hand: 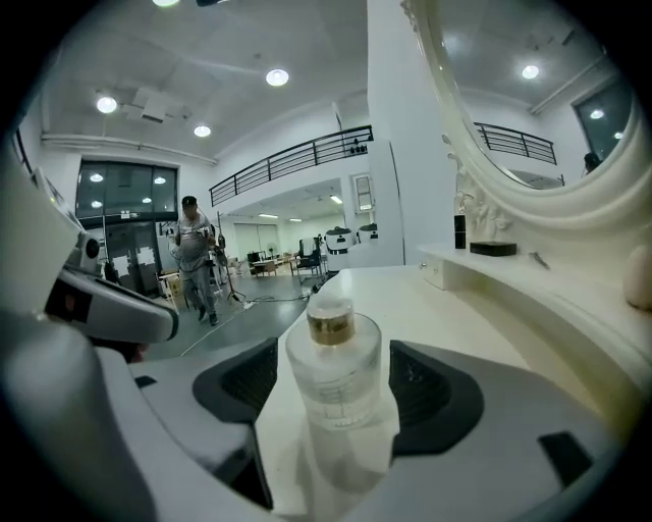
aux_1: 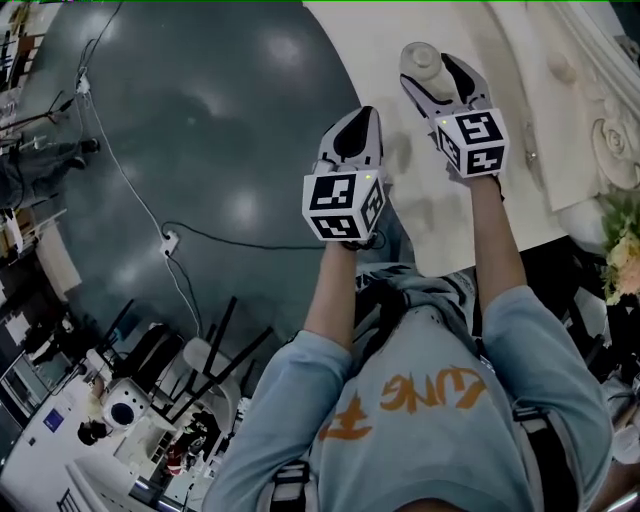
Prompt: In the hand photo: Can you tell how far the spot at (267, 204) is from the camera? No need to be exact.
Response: 15 feet or so.

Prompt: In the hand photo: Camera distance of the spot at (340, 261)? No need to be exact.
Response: Maybe 10 feet.

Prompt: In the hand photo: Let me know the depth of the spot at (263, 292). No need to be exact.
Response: Around 11 feet.

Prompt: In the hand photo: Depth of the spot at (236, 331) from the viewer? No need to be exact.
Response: Approximately 6 feet.

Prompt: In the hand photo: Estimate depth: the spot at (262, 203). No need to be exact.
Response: Somewhere near 15 feet.

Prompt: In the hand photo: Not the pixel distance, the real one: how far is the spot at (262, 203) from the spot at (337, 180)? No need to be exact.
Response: My estimate is 8 feet.

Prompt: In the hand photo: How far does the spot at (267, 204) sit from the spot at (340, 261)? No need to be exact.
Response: My estimate is 11 feet.

